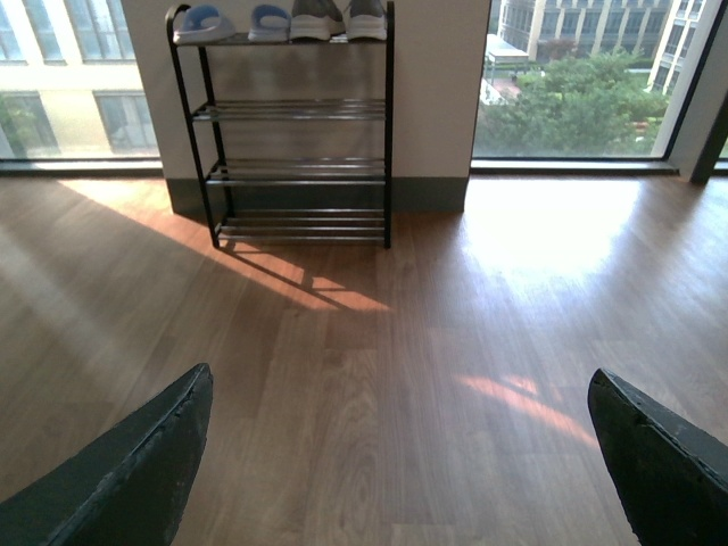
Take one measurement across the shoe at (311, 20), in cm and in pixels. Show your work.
Real size ≈ 11.9 cm
Edge pixels: (291, 20), (342, 20)
Apparent size = 342 - 291 = 51 px
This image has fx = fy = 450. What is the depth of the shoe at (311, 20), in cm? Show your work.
Distance from the camera = focal length × real size / apparent size = 450 × 11.9 / 51 = 105.0 cm
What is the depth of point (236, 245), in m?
1.265
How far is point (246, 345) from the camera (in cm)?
91.1
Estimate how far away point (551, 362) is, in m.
0.858
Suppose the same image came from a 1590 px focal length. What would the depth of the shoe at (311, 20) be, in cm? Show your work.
Distance from the camera = focal length × real size / apparent size = 1590 × 11.9 / 51 = 371.0 cm
